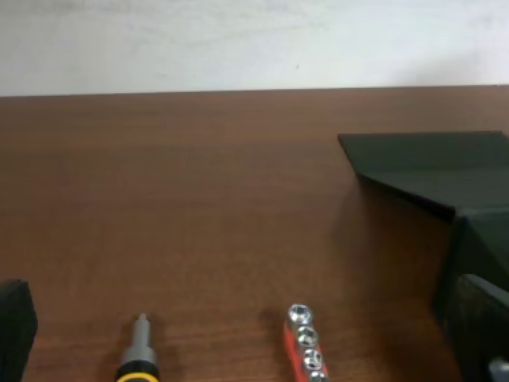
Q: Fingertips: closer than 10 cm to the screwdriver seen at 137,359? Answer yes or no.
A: No.
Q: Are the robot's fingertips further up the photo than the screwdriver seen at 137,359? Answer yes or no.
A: Yes.
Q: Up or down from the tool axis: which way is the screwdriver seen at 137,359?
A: Down.
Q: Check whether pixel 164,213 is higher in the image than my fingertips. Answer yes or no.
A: Yes.
